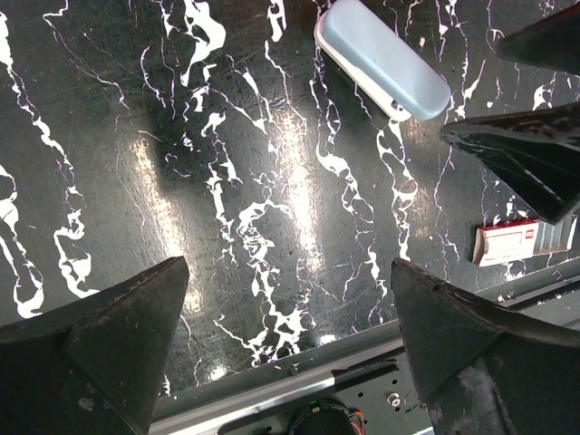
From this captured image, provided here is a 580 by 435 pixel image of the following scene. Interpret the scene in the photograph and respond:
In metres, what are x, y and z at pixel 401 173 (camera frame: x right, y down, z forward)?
(0.099, -0.043, 0.318)

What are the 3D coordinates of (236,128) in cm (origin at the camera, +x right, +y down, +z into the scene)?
(-4.1, -7.1, 27.0)

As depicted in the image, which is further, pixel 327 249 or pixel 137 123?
pixel 327 249

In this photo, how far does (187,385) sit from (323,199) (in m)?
0.21

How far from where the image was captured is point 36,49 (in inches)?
8.82

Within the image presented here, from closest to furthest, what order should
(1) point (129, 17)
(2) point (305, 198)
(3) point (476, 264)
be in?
(1) point (129, 17), (2) point (305, 198), (3) point (476, 264)

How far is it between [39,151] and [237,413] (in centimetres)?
28.9

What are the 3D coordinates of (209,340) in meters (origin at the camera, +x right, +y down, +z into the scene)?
(-0.073, 0.107, 0.317)

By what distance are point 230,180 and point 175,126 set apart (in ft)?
0.19

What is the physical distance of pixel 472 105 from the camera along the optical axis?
0.32 m

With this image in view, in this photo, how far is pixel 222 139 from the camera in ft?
0.89

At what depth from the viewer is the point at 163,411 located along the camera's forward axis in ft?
1.08

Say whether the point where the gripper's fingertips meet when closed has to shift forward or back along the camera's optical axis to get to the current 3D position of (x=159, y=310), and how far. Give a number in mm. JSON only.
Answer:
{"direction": "back", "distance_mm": 30}

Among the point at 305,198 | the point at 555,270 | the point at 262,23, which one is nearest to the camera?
the point at 262,23

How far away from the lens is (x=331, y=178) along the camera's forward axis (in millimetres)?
302

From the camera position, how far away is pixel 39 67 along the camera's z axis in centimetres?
22.7

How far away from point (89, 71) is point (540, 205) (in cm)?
28.8

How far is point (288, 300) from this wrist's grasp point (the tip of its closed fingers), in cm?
18.4

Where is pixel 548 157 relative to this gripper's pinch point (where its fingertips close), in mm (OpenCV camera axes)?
(126, -50, 19)

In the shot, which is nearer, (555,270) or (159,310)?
(159,310)

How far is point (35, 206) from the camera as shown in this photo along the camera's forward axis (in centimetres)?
25.0

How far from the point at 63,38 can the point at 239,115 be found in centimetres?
12.2

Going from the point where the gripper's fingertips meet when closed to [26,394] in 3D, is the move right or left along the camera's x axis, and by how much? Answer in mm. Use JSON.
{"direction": "left", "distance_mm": 44}

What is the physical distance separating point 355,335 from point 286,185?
17.7cm

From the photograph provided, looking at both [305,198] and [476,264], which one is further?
[476,264]

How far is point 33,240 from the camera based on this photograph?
256mm

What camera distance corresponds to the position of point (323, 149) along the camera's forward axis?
293 millimetres
